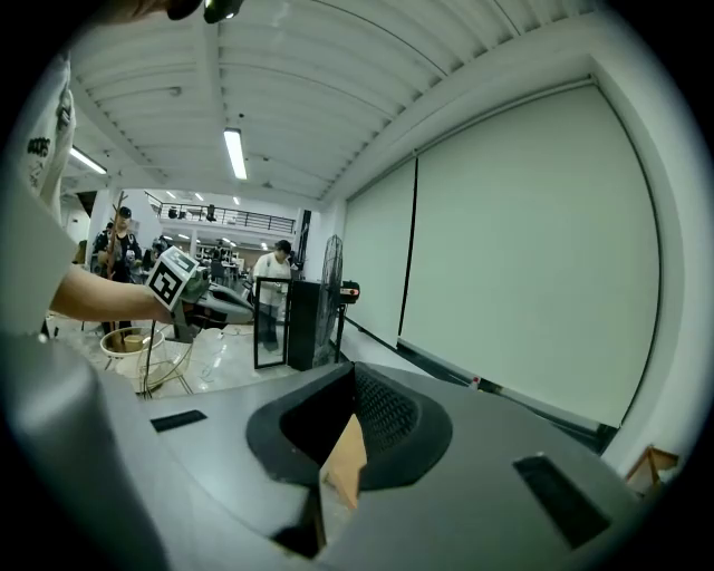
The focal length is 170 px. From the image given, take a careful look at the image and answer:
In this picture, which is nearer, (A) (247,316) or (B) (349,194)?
(A) (247,316)

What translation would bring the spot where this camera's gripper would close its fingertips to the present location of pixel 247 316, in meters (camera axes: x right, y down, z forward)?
(-0.198, 0.007, 0.174)

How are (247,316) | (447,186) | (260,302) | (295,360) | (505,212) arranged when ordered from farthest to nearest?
1. (295,360)
2. (260,302)
3. (447,186)
4. (505,212)
5. (247,316)

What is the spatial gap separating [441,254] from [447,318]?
0.49 m

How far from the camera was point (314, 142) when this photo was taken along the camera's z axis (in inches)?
70.38

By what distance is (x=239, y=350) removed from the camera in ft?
6.21

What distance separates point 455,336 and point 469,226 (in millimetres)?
772

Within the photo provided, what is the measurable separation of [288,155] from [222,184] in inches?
73.50

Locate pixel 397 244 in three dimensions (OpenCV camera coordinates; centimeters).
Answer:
(41.7, -40.3, 167.8)

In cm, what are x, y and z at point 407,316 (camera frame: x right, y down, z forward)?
(46.2, 29.2, 148.6)

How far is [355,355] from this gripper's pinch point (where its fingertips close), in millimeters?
1898

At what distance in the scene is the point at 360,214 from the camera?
2.43 metres

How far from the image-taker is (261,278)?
5.064 ft

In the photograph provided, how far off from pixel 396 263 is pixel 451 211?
715mm

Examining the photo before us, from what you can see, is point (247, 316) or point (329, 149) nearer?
point (247, 316)

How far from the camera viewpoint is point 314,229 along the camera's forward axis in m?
4.14

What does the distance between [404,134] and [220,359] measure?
316.0 centimetres

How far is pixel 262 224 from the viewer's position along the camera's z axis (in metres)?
5.84

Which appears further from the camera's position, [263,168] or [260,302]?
[263,168]

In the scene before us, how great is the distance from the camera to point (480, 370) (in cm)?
87.1

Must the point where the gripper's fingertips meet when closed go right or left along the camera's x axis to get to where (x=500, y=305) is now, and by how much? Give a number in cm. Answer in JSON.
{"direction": "right", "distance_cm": 85.8}

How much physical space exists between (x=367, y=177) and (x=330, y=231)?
1176mm

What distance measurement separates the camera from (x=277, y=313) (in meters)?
1.72

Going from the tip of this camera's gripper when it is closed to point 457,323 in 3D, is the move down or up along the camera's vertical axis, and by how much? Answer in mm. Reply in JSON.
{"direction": "down", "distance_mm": 226}

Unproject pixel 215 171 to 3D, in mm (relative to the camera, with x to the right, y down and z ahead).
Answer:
(-2579, -2069, 2203)

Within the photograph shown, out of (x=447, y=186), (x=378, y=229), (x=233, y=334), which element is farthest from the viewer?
(x=233, y=334)

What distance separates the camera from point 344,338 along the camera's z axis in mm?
2158
